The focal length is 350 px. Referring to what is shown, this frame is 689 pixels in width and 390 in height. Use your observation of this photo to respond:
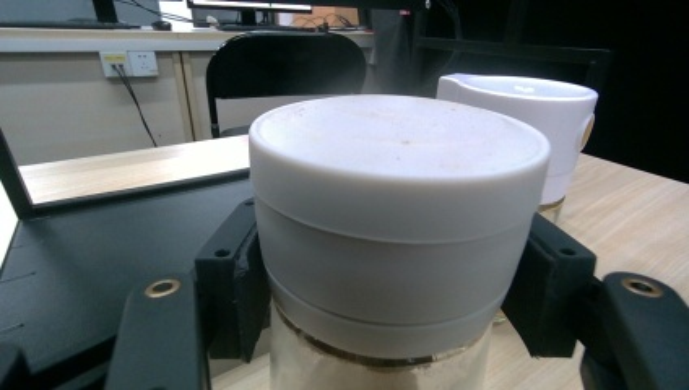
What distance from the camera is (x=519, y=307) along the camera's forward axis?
0.265ft

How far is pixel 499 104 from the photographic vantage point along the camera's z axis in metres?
0.179

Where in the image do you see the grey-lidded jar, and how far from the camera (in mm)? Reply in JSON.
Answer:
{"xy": [390, 236], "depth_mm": 55}

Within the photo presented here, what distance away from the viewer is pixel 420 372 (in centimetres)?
6.9

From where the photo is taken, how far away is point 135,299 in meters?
0.063

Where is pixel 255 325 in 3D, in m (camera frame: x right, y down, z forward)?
(-0.020, 0.030, 0.080)

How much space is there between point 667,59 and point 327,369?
1.305m

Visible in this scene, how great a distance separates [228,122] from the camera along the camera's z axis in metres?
1.563

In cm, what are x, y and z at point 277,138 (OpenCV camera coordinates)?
(-1.2, -1.0, 6.3)

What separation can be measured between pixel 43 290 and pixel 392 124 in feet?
0.903

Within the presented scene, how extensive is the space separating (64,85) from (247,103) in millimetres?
652

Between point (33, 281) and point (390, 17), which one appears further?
point (390, 17)

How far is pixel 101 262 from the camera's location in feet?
0.846

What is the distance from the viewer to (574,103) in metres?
0.171

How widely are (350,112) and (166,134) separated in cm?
155.8

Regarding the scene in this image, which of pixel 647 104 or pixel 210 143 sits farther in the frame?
pixel 647 104

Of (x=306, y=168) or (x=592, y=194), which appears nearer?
(x=306, y=168)

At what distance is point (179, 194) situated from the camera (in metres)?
0.360
